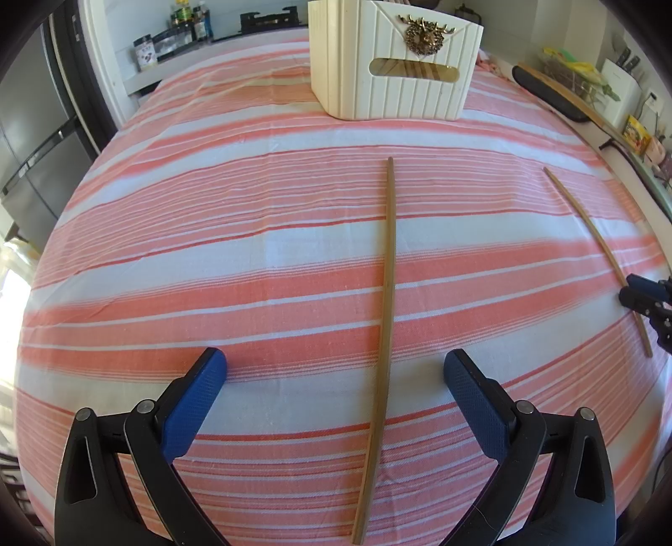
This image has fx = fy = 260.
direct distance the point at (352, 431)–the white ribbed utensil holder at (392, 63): 262 mm
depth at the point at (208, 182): 169 mm
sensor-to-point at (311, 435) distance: 92 mm
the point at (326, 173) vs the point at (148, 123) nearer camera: the point at (326, 173)
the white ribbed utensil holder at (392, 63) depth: 162 mm
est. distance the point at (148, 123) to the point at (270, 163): 277 mm
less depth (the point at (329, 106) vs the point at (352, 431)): the point at (352, 431)
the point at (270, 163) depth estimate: 177 mm
